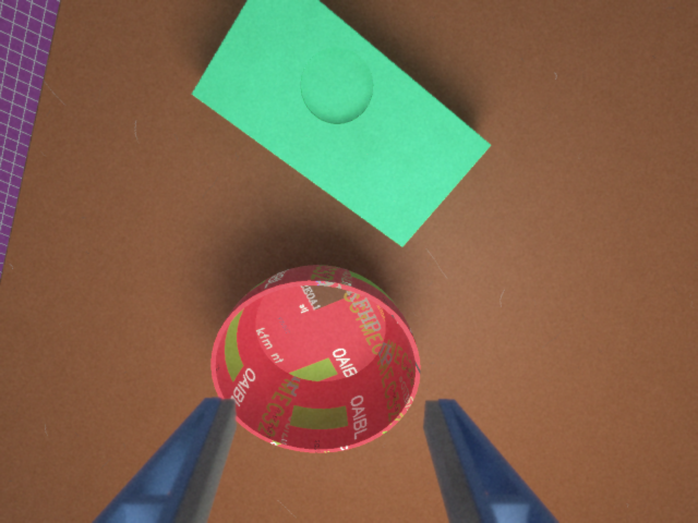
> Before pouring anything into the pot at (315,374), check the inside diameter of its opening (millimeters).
142
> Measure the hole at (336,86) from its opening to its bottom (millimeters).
4
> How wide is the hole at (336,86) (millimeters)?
44
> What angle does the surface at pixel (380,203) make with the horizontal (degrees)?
0
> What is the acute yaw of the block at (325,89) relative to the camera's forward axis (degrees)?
53
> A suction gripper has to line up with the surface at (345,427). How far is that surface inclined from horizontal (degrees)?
81
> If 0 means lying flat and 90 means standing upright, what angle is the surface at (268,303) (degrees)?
1
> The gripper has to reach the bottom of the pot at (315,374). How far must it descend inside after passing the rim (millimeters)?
61
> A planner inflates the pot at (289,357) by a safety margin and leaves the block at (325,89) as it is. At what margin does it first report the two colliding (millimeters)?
34
